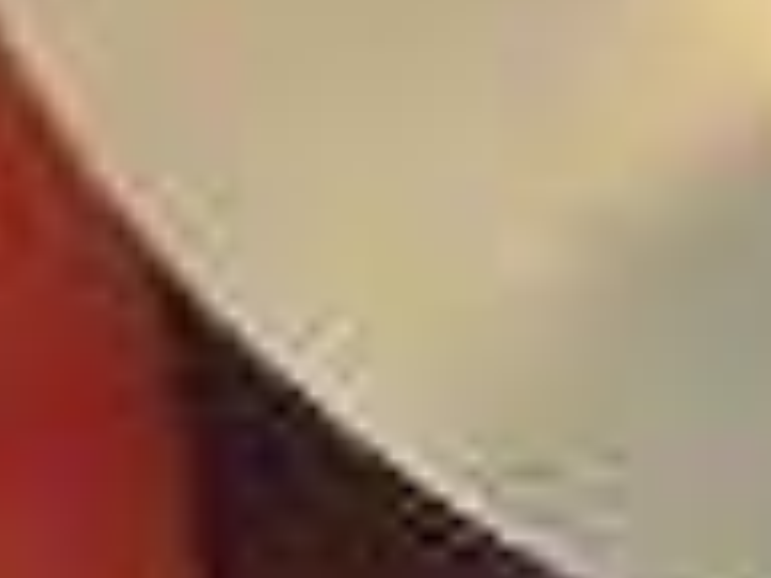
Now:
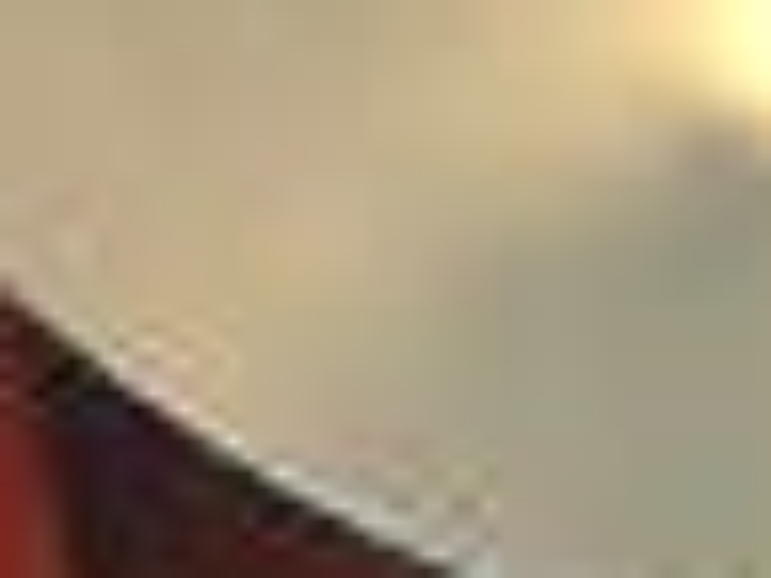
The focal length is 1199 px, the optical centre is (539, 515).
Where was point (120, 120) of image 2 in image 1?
[326, 142]
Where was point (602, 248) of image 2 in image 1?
out of view
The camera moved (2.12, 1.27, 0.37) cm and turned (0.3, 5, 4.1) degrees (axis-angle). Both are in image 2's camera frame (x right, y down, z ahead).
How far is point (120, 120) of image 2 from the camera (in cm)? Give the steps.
In image 1: (326, 142)
Lens distortion: too large to triangulate
Depth ~ 31.0 cm
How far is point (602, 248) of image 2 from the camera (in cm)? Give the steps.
In image 1: out of view, so can't triangulate
Depth ~ 29.7 cm
